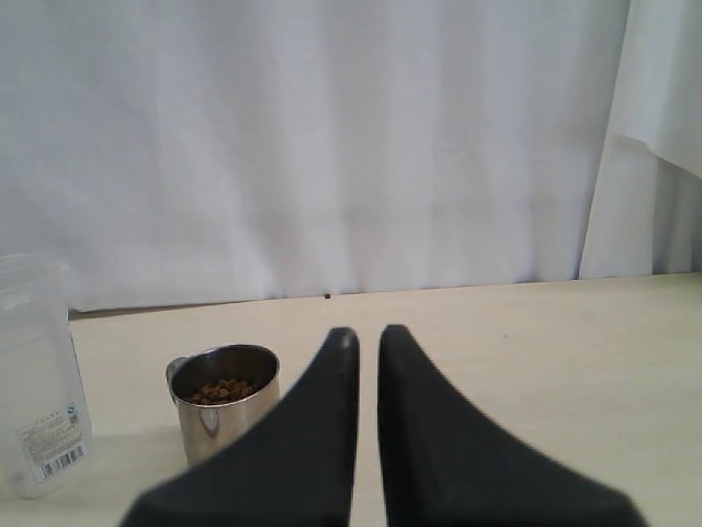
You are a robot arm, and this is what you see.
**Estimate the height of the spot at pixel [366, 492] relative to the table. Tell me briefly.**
The spot at pixel [366, 492] is 0.0cm above the table.

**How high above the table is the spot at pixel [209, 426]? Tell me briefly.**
The spot at pixel [209, 426] is 6.1cm above the table.

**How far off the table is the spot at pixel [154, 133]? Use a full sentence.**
Relative to the table, the height of the spot at pixel [154, 133] is 22.7cm.

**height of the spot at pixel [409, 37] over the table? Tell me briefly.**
The spot at pixel [409, 37] is 32.1cm above the table.

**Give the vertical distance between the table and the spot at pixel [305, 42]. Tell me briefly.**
The spot at pixel [305, 42] is 32.0cm above the table.

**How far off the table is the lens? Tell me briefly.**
The lens's height over the table is 30.9cm.

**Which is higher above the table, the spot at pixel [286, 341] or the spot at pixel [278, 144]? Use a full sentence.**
Of the spot at pixel [286, 341] and the spot at pixel [278, 144], the spot at pixel [278, 144] is higher.

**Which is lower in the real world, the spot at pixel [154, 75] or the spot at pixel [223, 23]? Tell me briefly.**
The one that's lower is the spot at pixel [154, 75].

